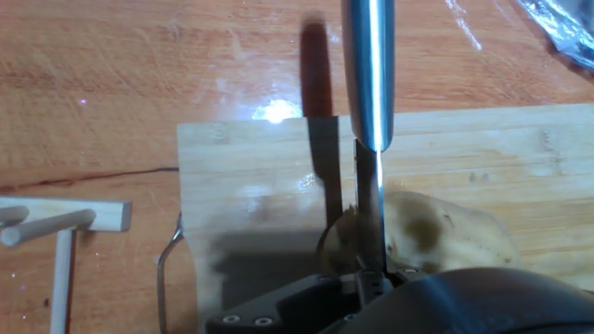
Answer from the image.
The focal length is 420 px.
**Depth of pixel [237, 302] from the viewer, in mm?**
Its depth is about 291 millimetres.

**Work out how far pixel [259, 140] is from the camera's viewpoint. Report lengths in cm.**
Approximately 29.7 centimetres.

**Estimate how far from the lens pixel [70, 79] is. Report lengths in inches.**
It's about 11.8 inches away.

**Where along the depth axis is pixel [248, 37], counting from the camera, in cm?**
It's about 31.6 centimetres away.

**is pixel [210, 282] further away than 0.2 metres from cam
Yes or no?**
yes

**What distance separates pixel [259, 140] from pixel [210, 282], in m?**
The distance is about 0.104 metres.

